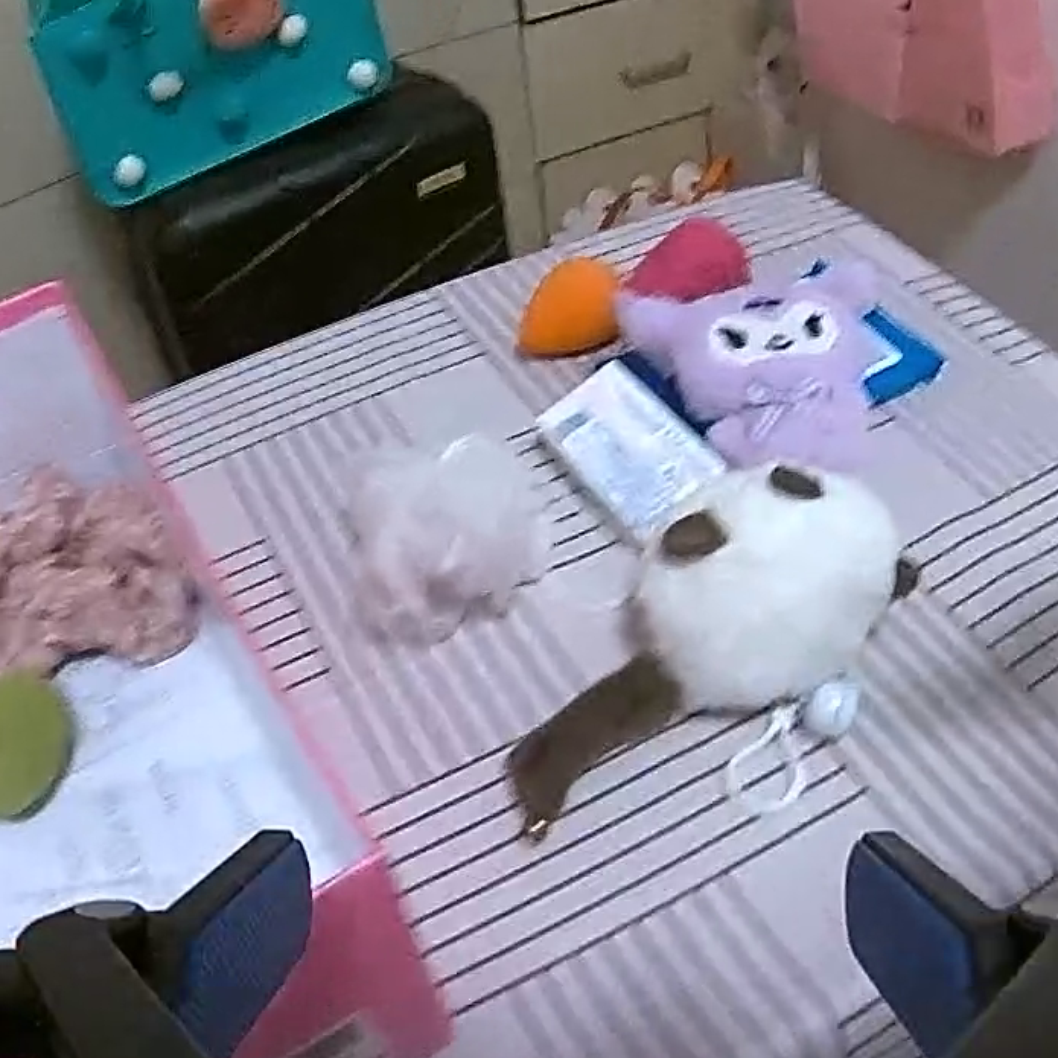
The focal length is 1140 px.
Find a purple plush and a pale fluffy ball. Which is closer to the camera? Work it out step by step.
Purple plush: pixel (760, 361), depth ≈ 41.8 cm
Pale fluffy ball: pixel (434, 539), depth ≈ 37.7 cm
Compare the depths: 37.7 < 41.8
Closer: pale fluffy ball
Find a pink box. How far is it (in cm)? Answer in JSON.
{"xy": [372, 967], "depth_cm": 23.9}
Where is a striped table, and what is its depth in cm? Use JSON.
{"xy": [707, 865], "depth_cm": 33.1}
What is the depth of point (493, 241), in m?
1.096
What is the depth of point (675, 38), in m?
1.303
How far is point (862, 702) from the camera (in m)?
0.367
